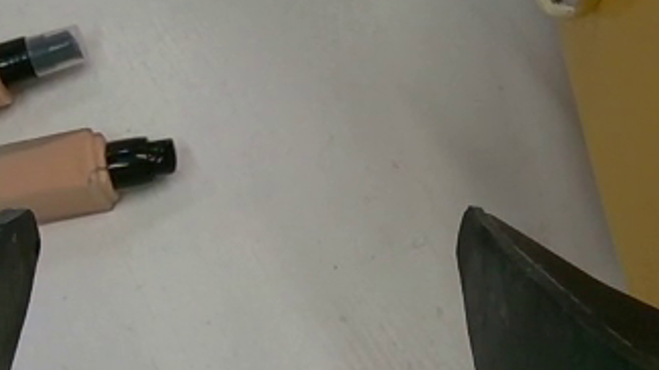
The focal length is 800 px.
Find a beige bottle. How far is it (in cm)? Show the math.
Pixel: (68, 173)
Endpoints: (57, 135), (72, 215)
Apparent size = sqrt((72 - 57)^2 + (215 - 135)^2) = 81 px
True size: about 3.7 cm
Depth = focal length * true size / apparent size = 800 * 3.7 / 81 = 36.5 cm
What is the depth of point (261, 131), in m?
0.395
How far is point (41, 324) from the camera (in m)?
0.362
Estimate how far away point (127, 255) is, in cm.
37.3
